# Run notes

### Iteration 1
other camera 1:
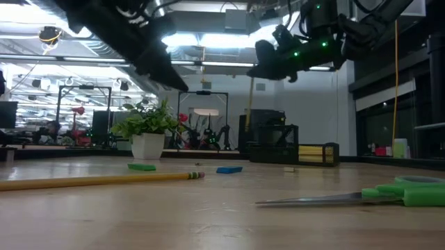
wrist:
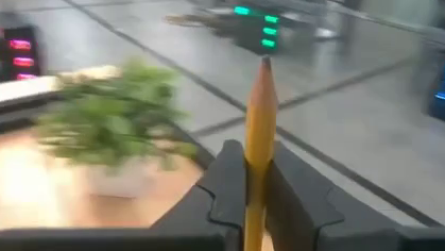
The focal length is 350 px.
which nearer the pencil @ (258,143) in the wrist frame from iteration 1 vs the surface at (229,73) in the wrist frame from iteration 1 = The pencil @ (258,143) in the wrist frame from iteration 1.
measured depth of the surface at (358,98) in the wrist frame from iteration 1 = 2.66 meters.

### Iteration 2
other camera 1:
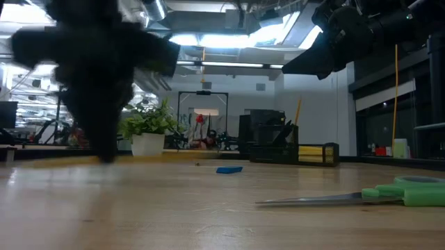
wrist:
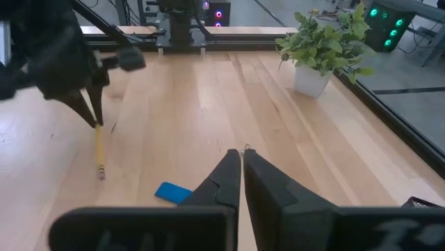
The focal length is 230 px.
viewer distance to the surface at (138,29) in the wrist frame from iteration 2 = 0.69 meters.
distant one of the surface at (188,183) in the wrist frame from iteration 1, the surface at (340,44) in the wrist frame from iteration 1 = The surface at (340,44) in the wrist frame from iteration 1.
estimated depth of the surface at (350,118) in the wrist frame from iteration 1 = 2.37 meters.
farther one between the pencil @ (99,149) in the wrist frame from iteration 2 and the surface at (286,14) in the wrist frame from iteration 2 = The surface at (286,14) in the wrist frame from iteration 2.
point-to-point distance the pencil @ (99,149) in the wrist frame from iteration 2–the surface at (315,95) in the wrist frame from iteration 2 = 0.40 meters.
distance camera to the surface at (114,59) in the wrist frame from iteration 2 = 0.30 meters.
